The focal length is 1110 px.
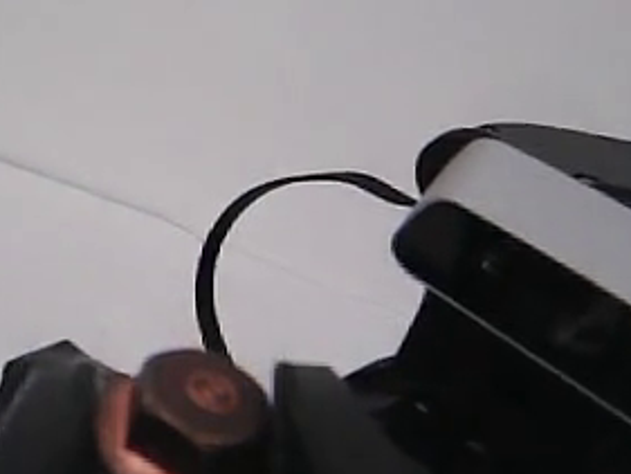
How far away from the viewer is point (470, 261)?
213 mm

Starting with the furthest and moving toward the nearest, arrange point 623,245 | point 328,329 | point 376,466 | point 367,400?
point 328,329
point 367,400
point 623,245
point 376,466

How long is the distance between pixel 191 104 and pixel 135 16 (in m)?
0.076

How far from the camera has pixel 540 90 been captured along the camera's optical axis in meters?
0.758

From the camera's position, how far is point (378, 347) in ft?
2.371

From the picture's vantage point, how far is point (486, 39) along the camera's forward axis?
2.472 feet

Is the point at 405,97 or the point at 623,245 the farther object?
the point at 405,97

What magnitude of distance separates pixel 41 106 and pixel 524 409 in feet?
2.112

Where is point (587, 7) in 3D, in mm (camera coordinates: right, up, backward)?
(174, 149, -738)

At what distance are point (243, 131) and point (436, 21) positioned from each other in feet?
0.509

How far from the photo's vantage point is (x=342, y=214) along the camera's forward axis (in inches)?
31.42

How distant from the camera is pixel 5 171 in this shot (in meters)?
0.807

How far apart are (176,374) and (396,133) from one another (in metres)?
0.672

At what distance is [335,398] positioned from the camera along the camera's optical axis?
0.355 feet

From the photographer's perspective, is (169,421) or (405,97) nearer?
(169,421)

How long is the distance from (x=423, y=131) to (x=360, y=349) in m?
0.164

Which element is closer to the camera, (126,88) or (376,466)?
(376,466)

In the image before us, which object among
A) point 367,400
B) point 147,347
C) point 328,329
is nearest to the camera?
point 367,400

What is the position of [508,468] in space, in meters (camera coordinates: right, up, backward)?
(0.038, -0.046, -0.236)

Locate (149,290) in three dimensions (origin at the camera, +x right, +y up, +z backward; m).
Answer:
(-0.102, -0.034, -0.682)

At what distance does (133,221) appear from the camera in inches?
31.40

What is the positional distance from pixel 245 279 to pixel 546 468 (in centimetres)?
53.3

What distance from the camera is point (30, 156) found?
0.828 m
